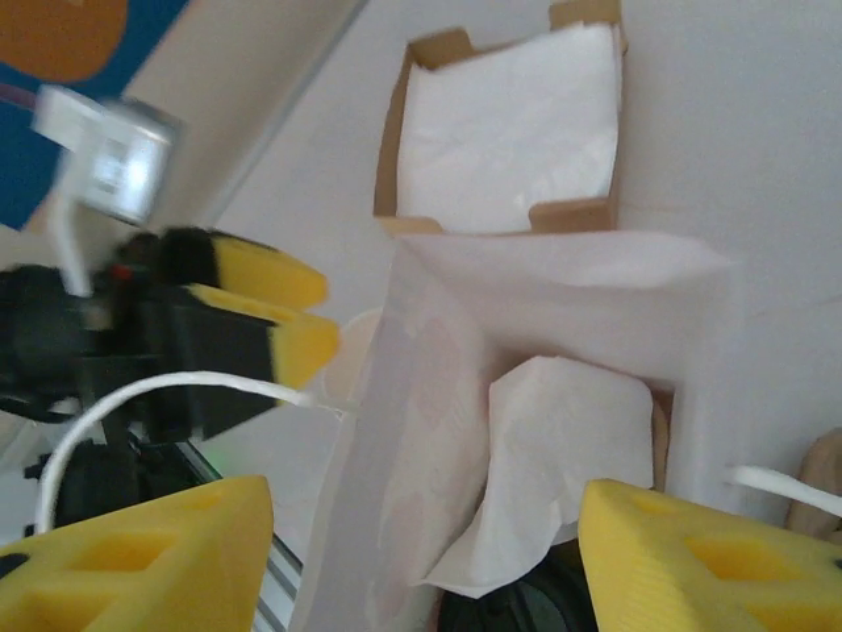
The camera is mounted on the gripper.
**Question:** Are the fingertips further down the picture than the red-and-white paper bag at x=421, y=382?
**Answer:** yes

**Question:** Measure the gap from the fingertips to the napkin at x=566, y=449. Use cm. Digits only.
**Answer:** 20.0

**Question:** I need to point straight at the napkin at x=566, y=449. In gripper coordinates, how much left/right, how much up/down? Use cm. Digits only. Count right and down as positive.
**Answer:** [7.6, 11.4]

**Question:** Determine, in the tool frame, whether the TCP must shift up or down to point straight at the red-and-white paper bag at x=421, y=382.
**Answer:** down

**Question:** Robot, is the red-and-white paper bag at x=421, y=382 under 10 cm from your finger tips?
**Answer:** no

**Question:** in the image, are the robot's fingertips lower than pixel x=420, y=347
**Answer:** yes

